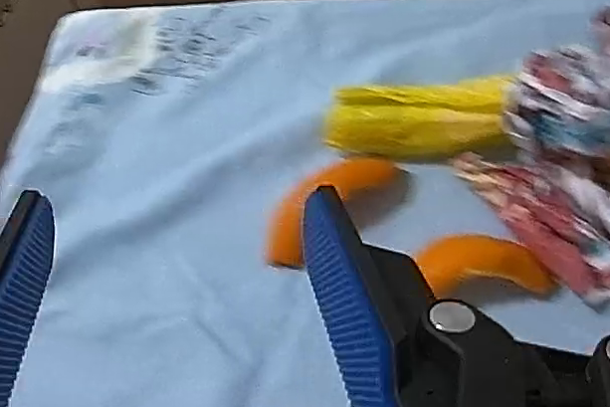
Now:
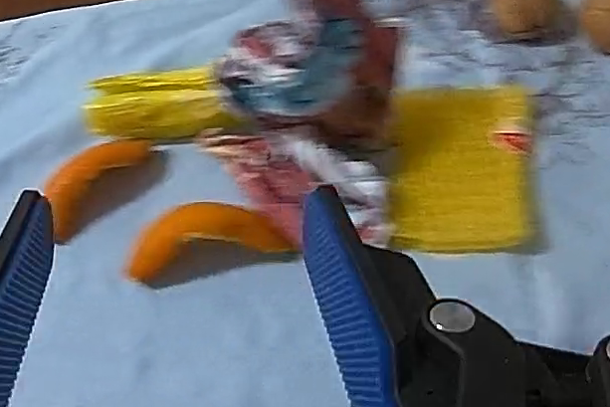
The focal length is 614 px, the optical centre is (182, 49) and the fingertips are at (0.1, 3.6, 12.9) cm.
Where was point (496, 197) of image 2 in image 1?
out of view
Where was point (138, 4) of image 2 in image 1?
[353, 4]
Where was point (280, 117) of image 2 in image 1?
[572, 153]
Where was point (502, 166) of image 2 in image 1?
out of view
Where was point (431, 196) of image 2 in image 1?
out of view
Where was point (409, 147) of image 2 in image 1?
out of view
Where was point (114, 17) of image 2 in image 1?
[330, 16]
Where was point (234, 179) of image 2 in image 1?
[500, 211]
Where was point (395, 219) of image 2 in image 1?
out of view
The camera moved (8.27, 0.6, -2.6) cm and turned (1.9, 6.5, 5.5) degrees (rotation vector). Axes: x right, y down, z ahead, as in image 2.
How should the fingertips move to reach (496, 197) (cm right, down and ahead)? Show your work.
Match in image 1: out of view, so can't triangulate
Estimated depth ≈ 20.2 cm
Right of the camera ≈ 11.6 cm
Down from the camera ≈ 5.5 cm
Offset = (right, down, depth) - fingertips = (11.6, 5.5, 20.2) - (0.1, 3.6, 12.9) = (11.5, 1.9, 7.3) cm
Is that point where the fingertips would close? no
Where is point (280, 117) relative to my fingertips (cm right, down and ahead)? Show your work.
Match in image 1: (572, 153)
Lens distortion: too large to triangulate
Estimated depth ≈ 22.2 cm
Right of the camera = (x - centre x) · depth / focal length = (280 - 182) · 22.2 / 614 = 3.5 cm
Down from the camera = (y - centre y) · depth / focal length = (117 - 49) · 22.2 / 614 = 2.5 cm
Offset = (right, down, depth) - fingertips = (3.5, 2.5, 22.2) - (0.1, 3.6, 12.9) = (3.4, -1.1, 9.3) cm
Is that point where the fingertips would close? no
